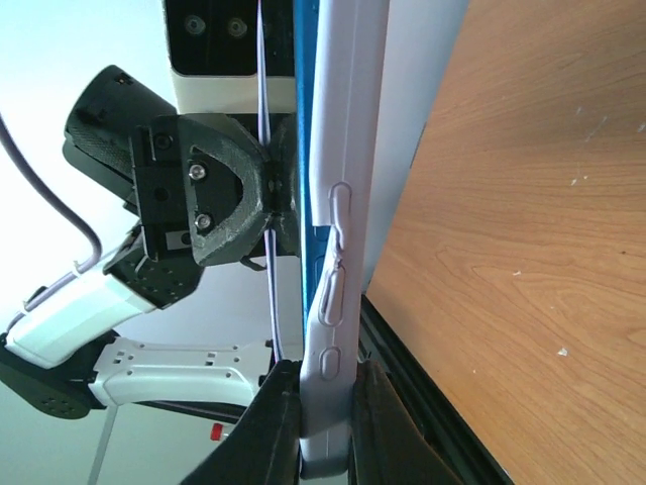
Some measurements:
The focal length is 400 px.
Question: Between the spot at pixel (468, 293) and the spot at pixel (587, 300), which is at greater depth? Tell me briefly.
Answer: the spot at pixel (468, 293)

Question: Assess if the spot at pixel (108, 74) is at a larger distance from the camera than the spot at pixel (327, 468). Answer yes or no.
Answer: yes

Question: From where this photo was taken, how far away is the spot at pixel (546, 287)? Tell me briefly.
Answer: Approximately 29.2 centimeters.

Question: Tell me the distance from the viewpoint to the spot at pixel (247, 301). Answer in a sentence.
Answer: It's about 74.7 centimeters away.

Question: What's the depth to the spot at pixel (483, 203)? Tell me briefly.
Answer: Somewhere near 40.9 centimeters.

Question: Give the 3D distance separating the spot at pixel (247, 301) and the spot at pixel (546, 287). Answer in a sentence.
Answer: It comes to 55.5 centimeters.

